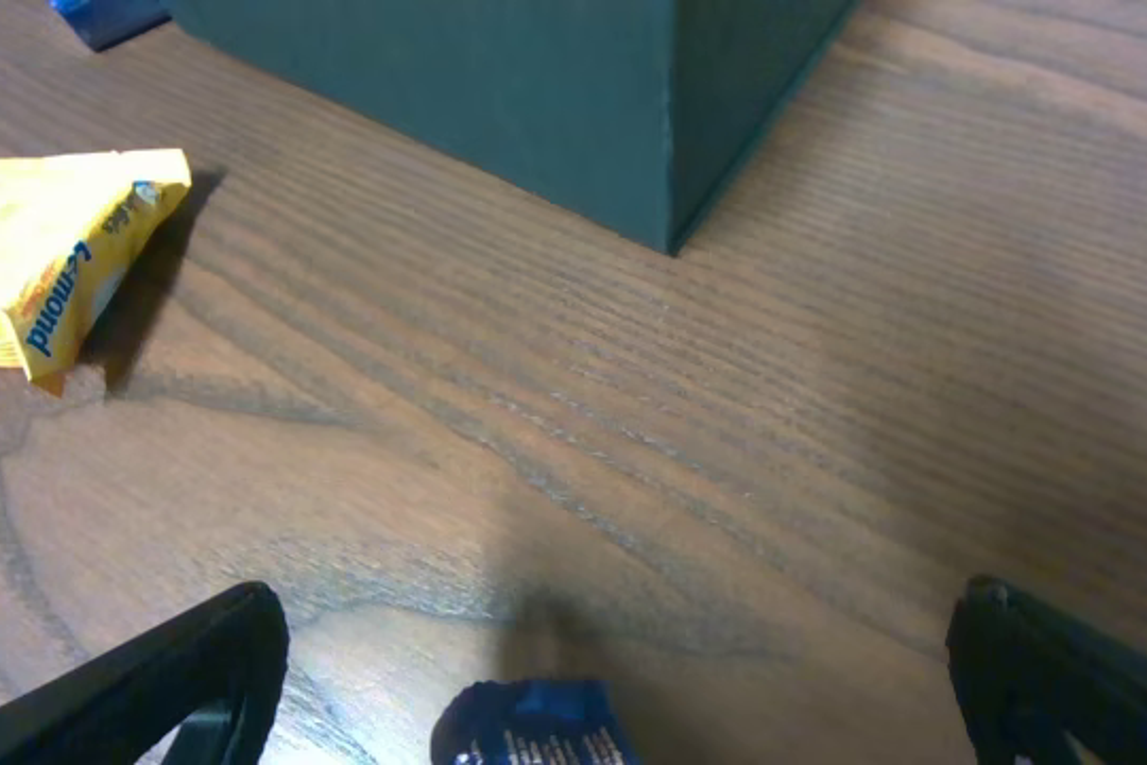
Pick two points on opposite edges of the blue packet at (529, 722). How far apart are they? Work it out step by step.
Real size ≈ 3.1 cm
Edge pixels: (438, 722), (617, 722)
Apparent size = 617 - 438 = 179 px
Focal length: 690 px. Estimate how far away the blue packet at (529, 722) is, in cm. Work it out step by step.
Depth = focal length * real size / apparent size = 690 * 3.1 / 179 = 11.9 cm
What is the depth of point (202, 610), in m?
0.08
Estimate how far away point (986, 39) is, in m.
0.22
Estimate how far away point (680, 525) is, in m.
0.15
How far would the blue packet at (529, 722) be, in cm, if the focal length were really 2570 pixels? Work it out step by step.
Depth = focal length * real size / apparent size = 2570 * 3.1 / 179 = 44.5 cm
